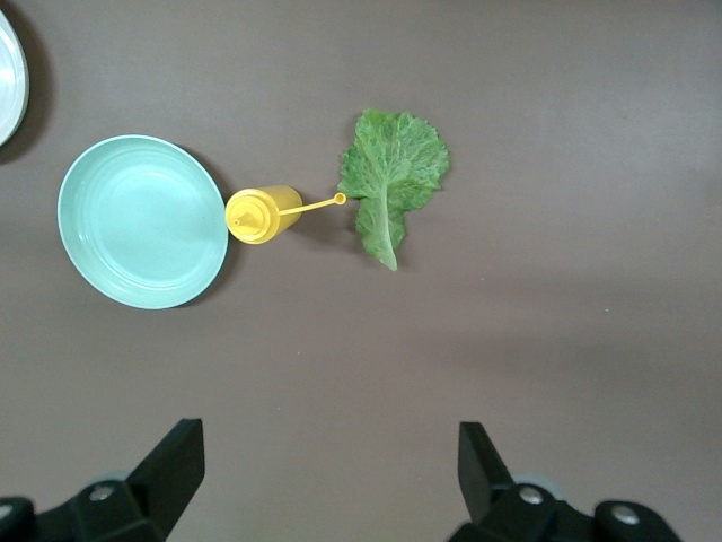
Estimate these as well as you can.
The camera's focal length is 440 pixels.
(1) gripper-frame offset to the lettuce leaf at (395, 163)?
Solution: 0.048 m to the right, 0.142 m up, 0.331 m forward
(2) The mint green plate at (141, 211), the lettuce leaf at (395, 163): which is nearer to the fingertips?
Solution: The lettuce leaf
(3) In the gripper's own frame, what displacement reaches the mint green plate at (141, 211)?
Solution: 0.248 m to the left, 0.091 m up, 0.363 m forward
